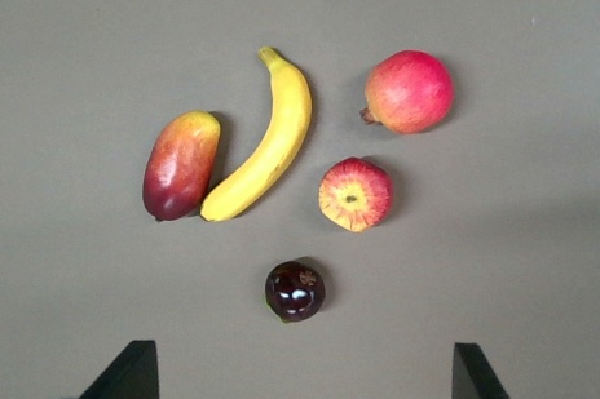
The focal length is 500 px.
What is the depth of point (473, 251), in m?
0.503
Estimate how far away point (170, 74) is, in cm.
54.9
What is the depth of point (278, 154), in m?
0.492
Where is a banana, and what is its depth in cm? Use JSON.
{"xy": [247, 184], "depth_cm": 50.1}
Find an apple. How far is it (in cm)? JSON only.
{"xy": [356, 190], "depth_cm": 45.6}
